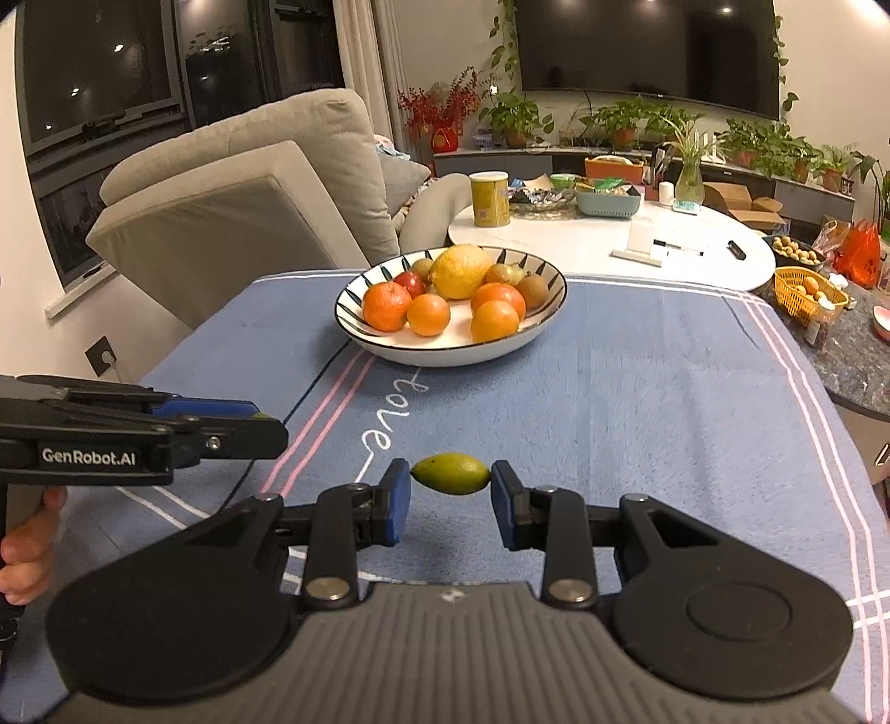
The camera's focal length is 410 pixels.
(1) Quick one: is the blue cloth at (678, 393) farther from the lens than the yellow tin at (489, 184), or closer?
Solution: closer
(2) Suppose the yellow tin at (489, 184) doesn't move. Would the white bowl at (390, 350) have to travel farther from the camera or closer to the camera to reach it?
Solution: farther
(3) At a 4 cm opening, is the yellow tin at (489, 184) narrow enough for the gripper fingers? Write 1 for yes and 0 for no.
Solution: 0
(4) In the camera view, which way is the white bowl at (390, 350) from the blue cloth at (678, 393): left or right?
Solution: left
